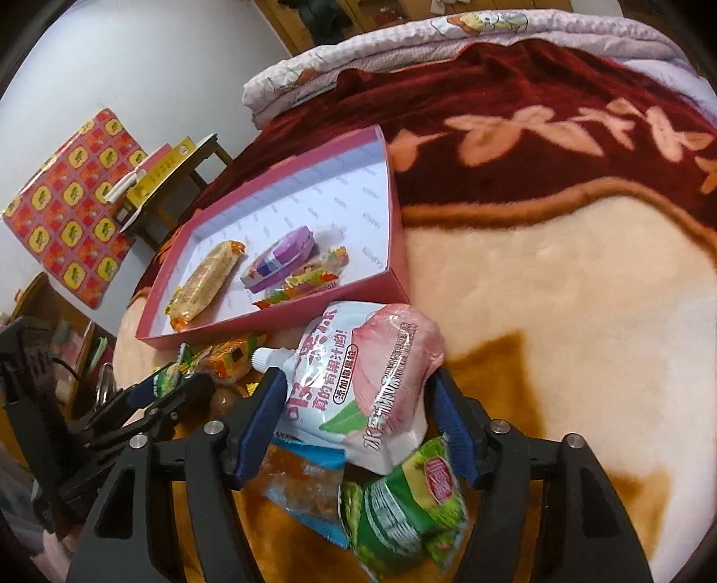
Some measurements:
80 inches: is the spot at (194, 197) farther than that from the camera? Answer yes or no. no
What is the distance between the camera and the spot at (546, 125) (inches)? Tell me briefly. Roughly 6.7 inches from the viewpoint.
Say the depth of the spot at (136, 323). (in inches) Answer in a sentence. The camera is 13.3 inches from the spot at (136, 323).
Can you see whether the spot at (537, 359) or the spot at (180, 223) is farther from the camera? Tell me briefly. Looks like the spot at (180, 223).
